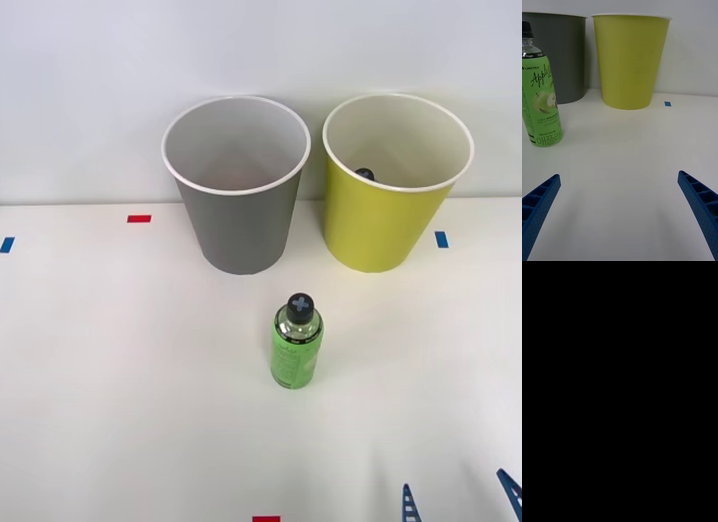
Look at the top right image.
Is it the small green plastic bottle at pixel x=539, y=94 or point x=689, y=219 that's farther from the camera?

The more distant is the small green plastic bottle at pixel x=539, y=94.

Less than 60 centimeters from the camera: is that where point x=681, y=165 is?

yes

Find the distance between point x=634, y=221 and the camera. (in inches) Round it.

It's roughly 8 inches from the lens.

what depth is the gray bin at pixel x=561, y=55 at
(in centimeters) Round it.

Around 42 centimeters.

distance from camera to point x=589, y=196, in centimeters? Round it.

Point x=589, y=196 sits about 23 centimeters away.

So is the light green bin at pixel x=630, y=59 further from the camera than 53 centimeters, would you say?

no

